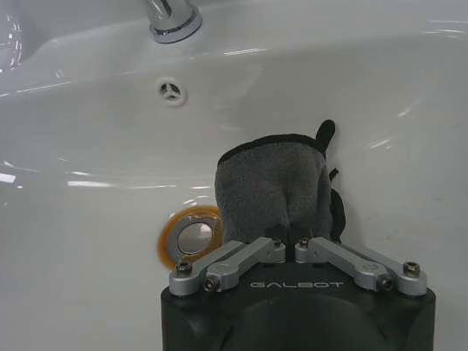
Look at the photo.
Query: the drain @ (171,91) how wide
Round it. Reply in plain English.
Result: Side to side, the width of the drain @ (171,91) is about 1 in.
